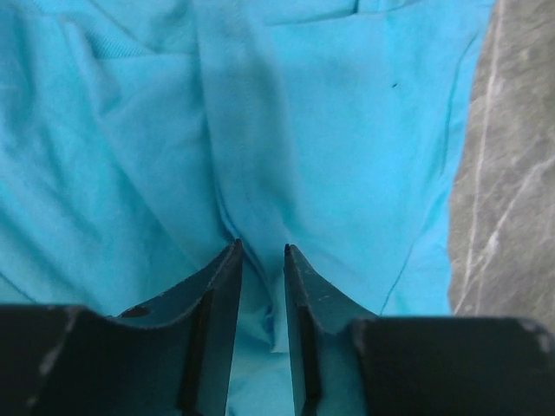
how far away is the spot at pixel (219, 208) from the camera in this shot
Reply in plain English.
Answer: The distance from the camera to the spot at pixel (219, 208) comes out to 6.2 in.
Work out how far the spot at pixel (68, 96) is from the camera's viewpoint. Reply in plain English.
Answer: The depth of the spot at pixel (68, 96) is 4.9 in.
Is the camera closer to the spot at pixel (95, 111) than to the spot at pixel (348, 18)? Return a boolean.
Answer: true
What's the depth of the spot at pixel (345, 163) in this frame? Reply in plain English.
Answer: In camera coordinates, the spot at pixel (345, 163) has a depth of 7.3 in.
